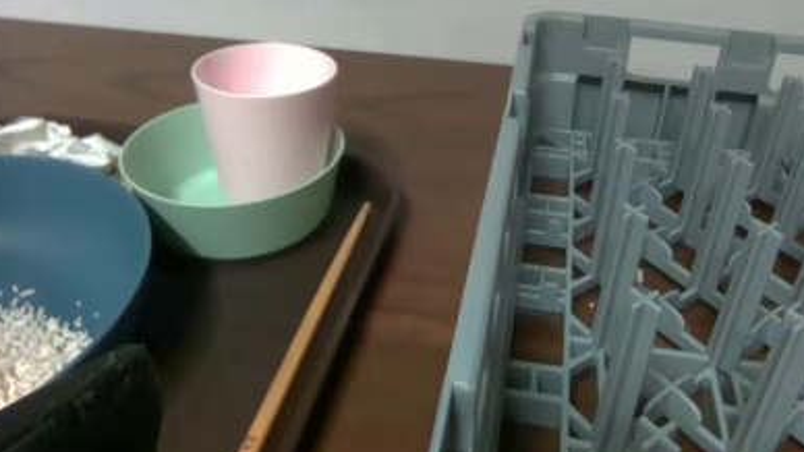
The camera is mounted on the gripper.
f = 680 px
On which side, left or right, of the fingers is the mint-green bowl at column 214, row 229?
Left, that's it.
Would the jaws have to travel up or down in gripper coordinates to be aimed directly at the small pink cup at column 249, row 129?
Move down.
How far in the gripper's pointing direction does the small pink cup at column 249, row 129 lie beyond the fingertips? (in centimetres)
Something like 24.2 cm.
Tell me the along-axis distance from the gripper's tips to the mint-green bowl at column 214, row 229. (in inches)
The mint-green bowl at column 214, row 229 is 8.5 in ahead.
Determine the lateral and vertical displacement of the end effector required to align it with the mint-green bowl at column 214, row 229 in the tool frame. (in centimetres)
You'd move 13.2 cm left and 10.1 cm down.
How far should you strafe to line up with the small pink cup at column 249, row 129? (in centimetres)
Maybe 11.7 cm left.
